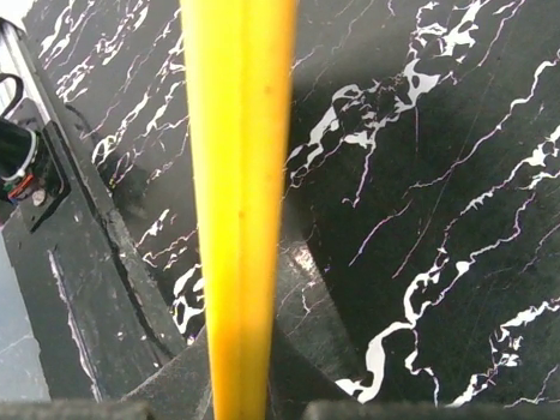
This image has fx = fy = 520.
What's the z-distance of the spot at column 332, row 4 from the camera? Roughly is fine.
The distance from the camera to the spot at column 332, row 4 is 16 in.
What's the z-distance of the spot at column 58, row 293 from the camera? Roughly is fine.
The distance from the camera to the spot at column 58, row 293 is 19 in.
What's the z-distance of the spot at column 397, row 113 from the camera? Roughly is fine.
The distance from the camera to the spot at column 397, row 113 is 13 in.
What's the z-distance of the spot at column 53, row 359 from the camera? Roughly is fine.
The distance from the camera to the spot at column 53, row 359 is 18 in.
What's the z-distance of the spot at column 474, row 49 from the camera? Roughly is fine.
The distance from the camera to the spot at column 474, row 49 is 13 in.
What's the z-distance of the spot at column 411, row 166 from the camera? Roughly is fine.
The distance from the camera to the spot at column 411, row 166 is 13 in.
